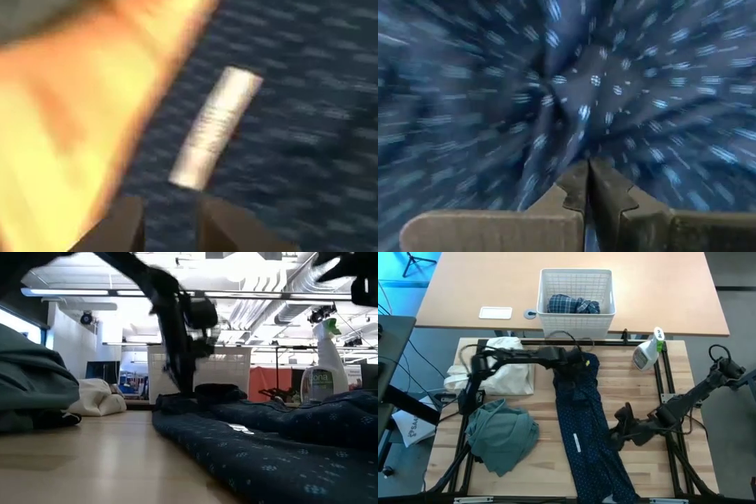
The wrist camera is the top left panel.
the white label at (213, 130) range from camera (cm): 29.0
